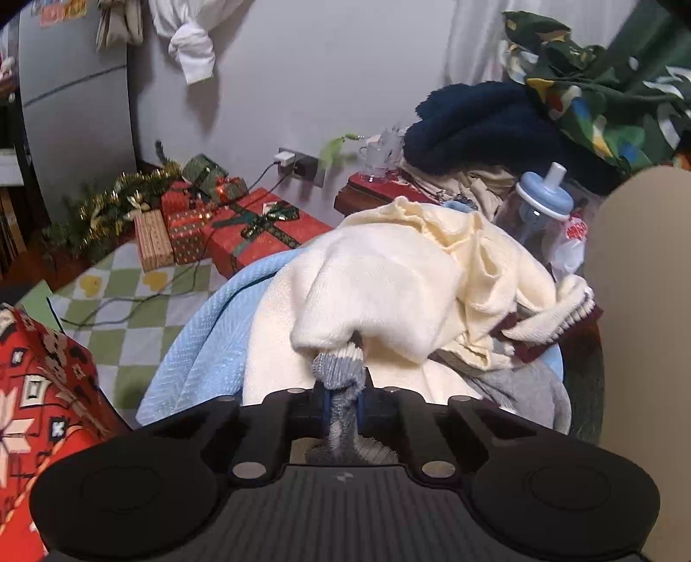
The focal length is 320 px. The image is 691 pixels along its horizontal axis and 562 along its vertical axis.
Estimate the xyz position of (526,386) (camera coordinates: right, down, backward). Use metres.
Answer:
(0.132, 0.063, -0.203)

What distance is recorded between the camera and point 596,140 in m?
0.269

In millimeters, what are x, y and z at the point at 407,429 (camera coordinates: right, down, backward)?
(16, 33, -76)

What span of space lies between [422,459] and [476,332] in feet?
0.485

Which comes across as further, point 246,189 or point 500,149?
point 246,189

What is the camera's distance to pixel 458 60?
17.76 inches

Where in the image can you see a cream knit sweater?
(389, 281)

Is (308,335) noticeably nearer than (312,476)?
No

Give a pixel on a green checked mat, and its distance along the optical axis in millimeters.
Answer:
(130, 311), 791 millimeters

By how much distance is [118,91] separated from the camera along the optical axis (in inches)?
35.54

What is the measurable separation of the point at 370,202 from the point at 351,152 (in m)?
0.409

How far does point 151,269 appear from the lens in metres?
0.906

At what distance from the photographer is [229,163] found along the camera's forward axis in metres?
1.007

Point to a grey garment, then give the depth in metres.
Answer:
(527, 389), 0.202 metres

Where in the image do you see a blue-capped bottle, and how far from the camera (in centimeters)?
(544, 203), 33.5 centimeters

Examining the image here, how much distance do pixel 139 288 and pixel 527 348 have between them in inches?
39.76

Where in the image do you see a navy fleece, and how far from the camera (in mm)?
[488,121], 367 mm

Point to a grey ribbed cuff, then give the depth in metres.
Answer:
(339,368), 0.124 metres

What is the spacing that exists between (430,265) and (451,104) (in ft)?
1.098

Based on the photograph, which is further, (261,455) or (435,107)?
(435,107)

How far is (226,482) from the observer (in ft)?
0.183

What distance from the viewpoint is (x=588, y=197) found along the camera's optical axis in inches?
13.94

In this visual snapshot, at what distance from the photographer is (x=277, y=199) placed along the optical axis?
2.965 ft
